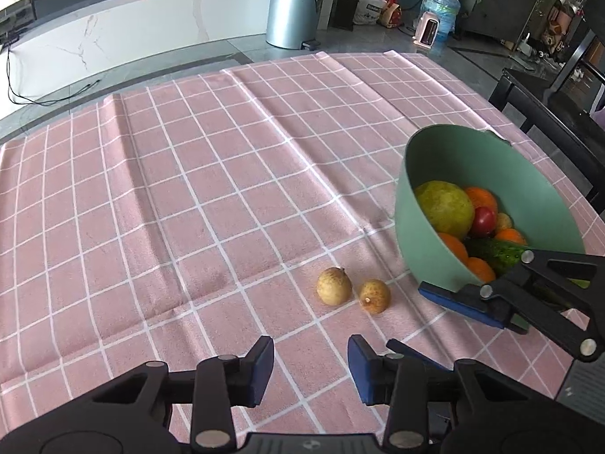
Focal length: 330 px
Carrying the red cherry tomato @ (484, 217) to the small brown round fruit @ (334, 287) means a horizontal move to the left in the frame.
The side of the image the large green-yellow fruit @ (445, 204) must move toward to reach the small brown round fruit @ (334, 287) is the left.
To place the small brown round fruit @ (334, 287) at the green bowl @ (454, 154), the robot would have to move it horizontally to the right in the image.
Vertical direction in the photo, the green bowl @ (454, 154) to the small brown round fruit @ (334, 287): down.
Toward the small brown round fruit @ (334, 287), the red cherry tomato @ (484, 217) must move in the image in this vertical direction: down.
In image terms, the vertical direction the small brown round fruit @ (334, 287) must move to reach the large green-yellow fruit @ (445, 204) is up.
